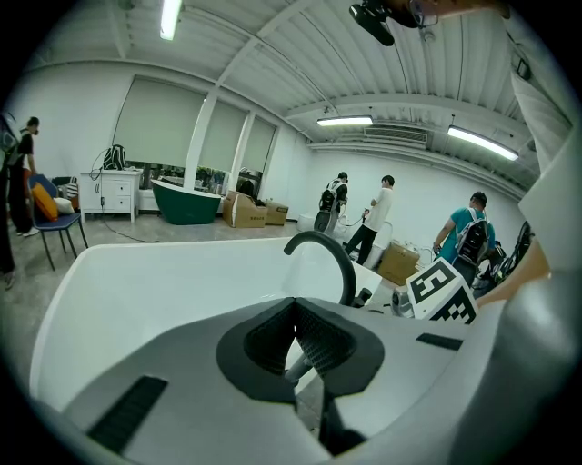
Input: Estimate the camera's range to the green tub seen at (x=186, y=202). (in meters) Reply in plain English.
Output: Along the camera's viewing axis, the green tub seen at (x=186, y=202) is 1.82 m out.
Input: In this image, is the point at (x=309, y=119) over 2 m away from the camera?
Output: Yes
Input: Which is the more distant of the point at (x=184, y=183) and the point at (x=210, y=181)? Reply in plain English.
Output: Of the two, the point at (x=184, y=183) and the point at (x=210, y=181), the farther is the point at (x=210, y=181).
